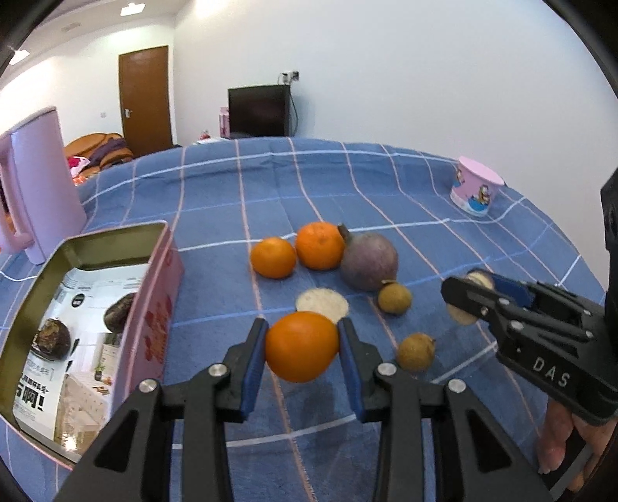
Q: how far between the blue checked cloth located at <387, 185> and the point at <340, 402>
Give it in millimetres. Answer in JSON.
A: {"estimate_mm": 358}
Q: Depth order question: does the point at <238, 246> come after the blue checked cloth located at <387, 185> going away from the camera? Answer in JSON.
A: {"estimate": false}
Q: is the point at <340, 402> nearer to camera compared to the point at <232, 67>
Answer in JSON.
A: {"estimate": true}
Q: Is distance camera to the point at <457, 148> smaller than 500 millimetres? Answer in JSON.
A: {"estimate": false}
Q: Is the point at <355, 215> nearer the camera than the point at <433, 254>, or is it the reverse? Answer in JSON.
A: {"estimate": "point at <433, 254>"}
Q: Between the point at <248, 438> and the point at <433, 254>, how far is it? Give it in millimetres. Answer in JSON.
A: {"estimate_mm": 250}
